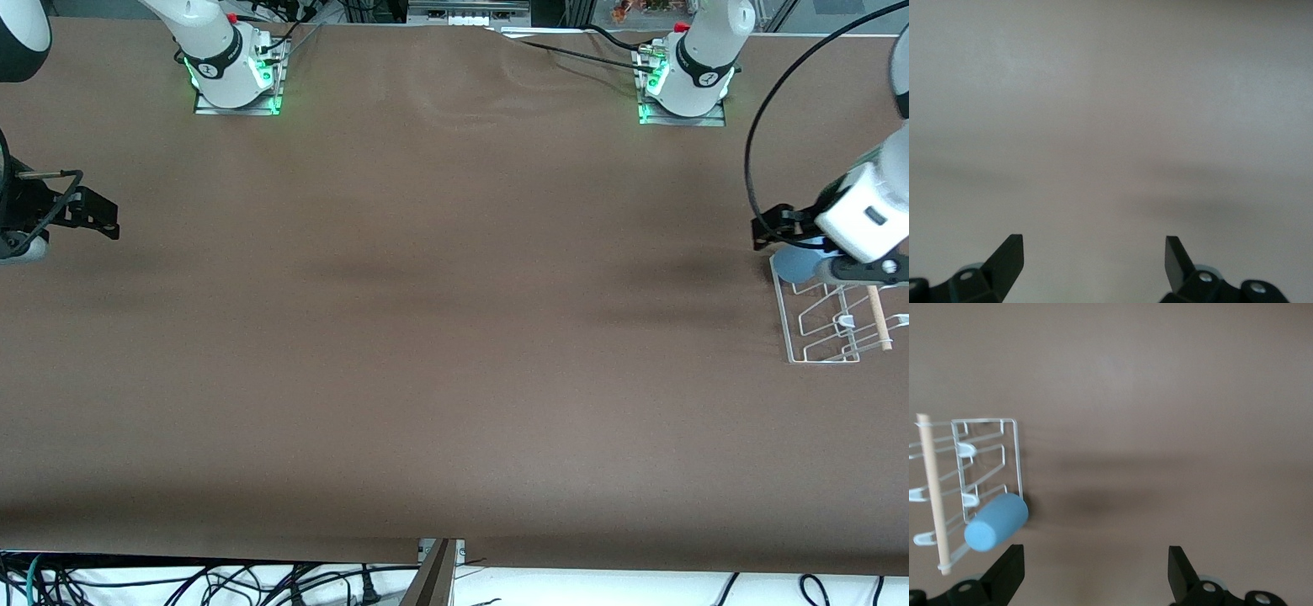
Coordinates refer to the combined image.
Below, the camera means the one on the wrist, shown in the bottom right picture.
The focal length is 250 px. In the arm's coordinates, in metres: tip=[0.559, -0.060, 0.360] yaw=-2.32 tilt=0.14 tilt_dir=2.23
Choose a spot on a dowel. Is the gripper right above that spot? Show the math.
Dowel: at (933, 499)
Going straight down, the gripper lands at: (1111, 448)
Offset right in the picture ≈ -0.263 m
Offset up in the picture ≈ -0.041 m
Picture right, in the arm's axes = (cos(yaw), sin(yaw)) = (cos(-2.32), sin(-2.32)) = (-0.681, -0.732)
Picture up, in the arm's axes = (-sin(yaw), cos(yaw)) = (0.732, -0.681)
Move = offset right × picture right + offset up × picture up = -0.263 × (-0.681, -0.732) + (-0.041) × (0.732, -0.681) = (0.149, 0.220) m
New position = tip + move = (0.559, -0.060) + (0.149, 0.220) = (0.708, 0.160) m
Distance to move = √(0.149² + 0.220²) = 0.266 m
Lined up (within 0.02 m)? 0.266 ≥ 0.02, so no
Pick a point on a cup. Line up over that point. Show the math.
Cup: at (996, 523)
Going straight down, the gripper lands at: (1111, 448)
Offset right in the picture ≈ -0.198 m
Offset up in the picture ≈ -0.103 m
Picture right, in the arm's axes = (cos(yaw), sin(yaw)) = (cos(-2.32), sin(-2.32)) = (-0.681, -0.732)
Picture up, in the arm's axes = (-sin(yaw), cos(yaw)) = (0.732, -0.681)
Move = offset right × picture right + offset up × picture up = -0.198 × (-0.681, -0.732) + (-0.103) × (0.732, -0.681) = (0.059, 0.215) m
New position = tip + move = (0.559, -0.060) + (0.059, 0.215) = (0.618, 0.155) m
Distance to move = √(0.059² + 0.215²) = 0.223 m
Lined up before the move (within 0.02 m)? 0.223 ≥ 0.02, so no
